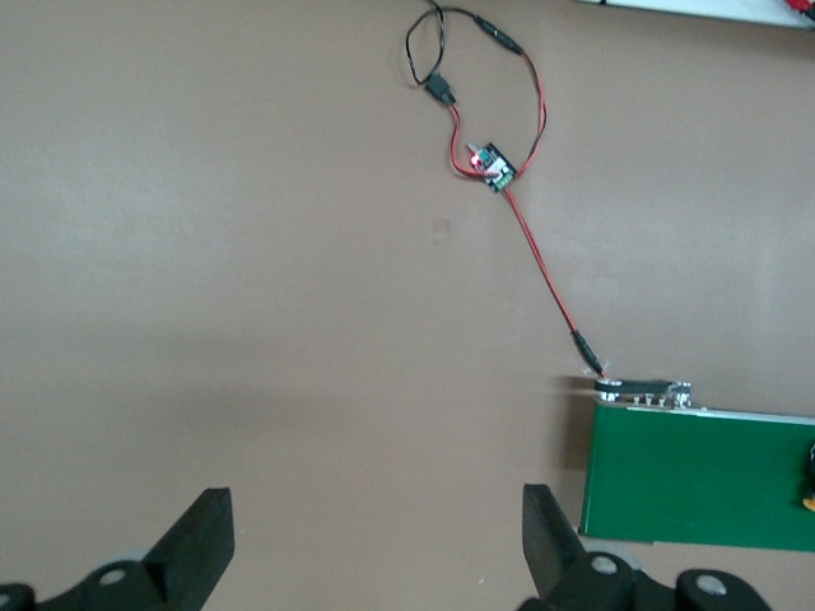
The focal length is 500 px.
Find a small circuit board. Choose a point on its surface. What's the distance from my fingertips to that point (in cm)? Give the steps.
Where the fingertips would meet: pixel (380, 497), depth ≈ 16.4 cm
Small circuit board: pixel (488, 159), depth ≈ 57.3 cm
Forward = object depth − fingertip depth = 57.3 − 16.4 = 40.9 cm
Right of the fingertips ≈ 10.0 cm
Down from the fingertips ≈ -23.8 cm
Straight-line distance = √(forward² + right² + down²) = √(40.9² + 10.0² + (-23.8)²) = 48.4 cm
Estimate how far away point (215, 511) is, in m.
0.137
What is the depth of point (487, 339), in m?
0.596
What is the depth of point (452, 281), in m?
0.590
